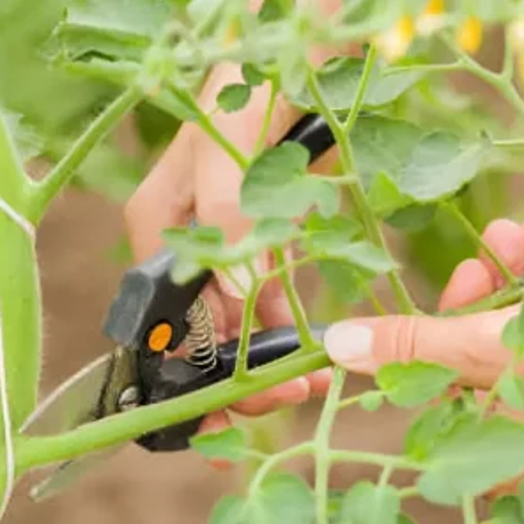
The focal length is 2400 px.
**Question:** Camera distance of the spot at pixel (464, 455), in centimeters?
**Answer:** Somewhere near 76.8 cm.

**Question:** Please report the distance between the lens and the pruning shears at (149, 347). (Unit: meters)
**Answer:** The pruning shears at (149, 347) sits about 0.926 m away.

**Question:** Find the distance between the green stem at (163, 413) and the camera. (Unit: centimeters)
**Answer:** Estimated at 82.7 cm.

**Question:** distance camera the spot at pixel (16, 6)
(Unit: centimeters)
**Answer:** I'd estimate 97.1 cm.

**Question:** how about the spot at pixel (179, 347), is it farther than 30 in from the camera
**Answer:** yes

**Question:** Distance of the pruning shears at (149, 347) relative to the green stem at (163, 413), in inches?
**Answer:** Approximately 4.0 in.

